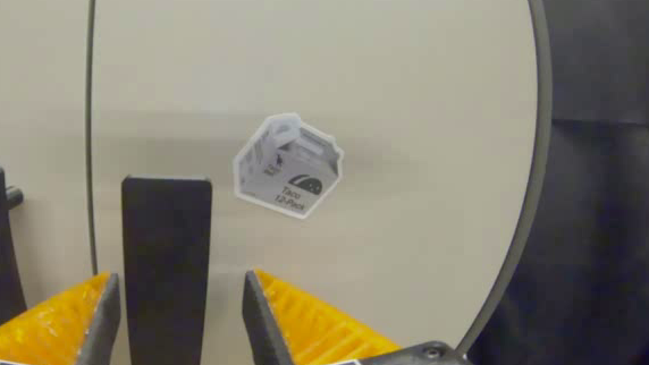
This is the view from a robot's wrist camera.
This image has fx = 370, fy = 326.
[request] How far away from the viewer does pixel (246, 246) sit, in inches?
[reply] 6.4 in.
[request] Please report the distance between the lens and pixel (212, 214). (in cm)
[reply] 15.2 cm.
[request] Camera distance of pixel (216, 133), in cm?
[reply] 14.3 cm.
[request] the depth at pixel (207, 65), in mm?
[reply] 134 mm.
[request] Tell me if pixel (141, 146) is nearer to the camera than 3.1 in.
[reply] No.
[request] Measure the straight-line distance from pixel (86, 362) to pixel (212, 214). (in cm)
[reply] 9.0 cm.
